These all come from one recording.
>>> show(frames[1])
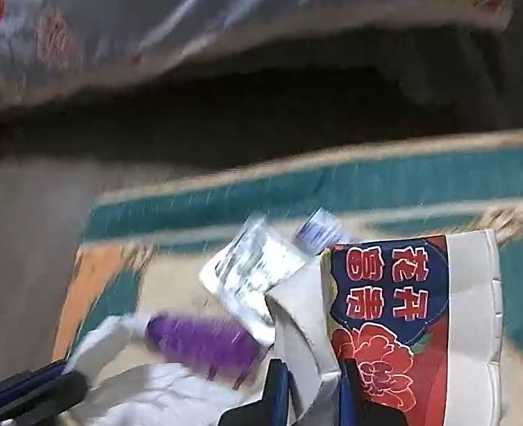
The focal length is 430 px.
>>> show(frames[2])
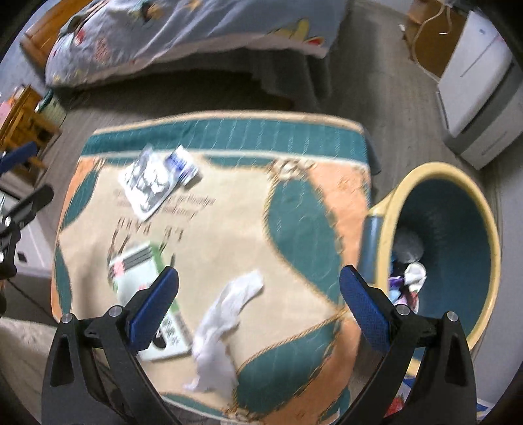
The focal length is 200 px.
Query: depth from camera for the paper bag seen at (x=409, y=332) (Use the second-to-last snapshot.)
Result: 11.6 centimeters
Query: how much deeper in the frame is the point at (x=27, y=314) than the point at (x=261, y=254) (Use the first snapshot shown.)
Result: 47.1 centimeters
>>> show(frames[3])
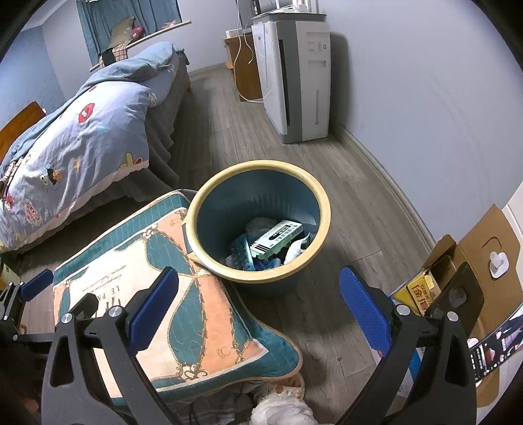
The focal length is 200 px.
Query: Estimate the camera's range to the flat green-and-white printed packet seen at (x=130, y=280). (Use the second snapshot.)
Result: 18.5 centimeters
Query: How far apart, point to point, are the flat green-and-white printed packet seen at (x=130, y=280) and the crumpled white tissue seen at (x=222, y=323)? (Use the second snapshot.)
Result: 11.5 centimeters
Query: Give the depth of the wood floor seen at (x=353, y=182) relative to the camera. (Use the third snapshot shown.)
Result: 70.2 centimeters
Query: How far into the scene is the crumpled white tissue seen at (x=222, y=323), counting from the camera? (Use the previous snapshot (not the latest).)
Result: 16.9 centimeters
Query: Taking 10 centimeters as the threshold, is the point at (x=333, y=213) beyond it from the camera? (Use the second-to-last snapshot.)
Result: yes
